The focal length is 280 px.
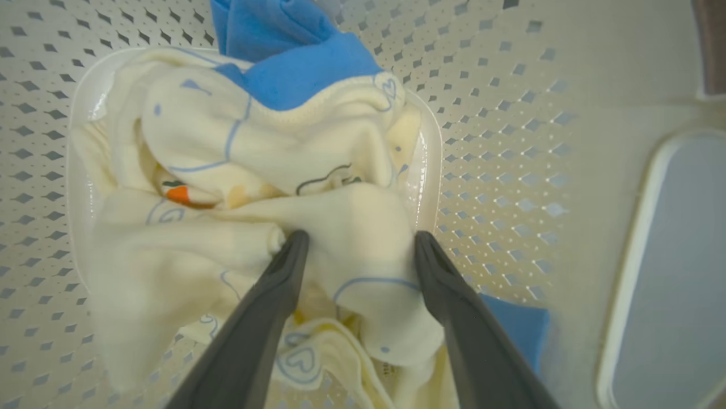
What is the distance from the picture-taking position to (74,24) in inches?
5.07

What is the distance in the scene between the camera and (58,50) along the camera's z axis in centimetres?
13.1

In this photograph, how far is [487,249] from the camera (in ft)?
0.727

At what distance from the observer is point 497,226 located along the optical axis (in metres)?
0.216

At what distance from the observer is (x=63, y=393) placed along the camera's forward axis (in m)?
0.122

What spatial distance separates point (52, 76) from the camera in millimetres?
133
